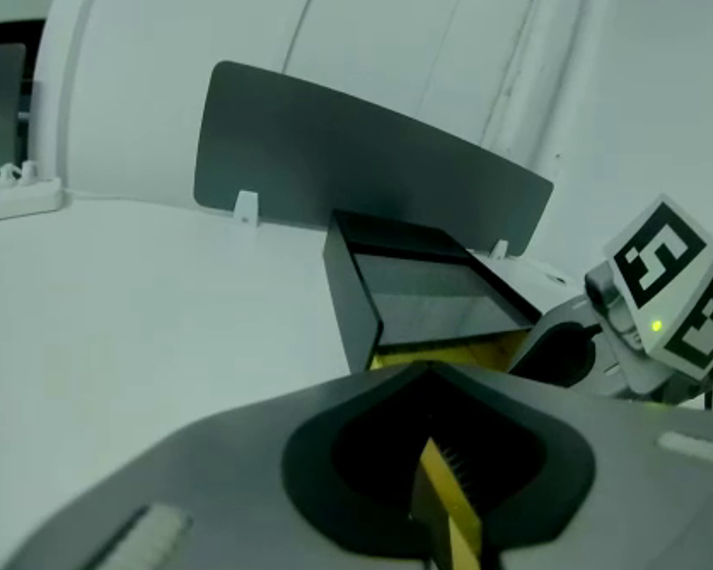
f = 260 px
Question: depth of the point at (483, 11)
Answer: 354 mm

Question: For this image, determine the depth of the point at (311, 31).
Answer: 373 mm

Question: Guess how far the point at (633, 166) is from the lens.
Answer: 440 mm

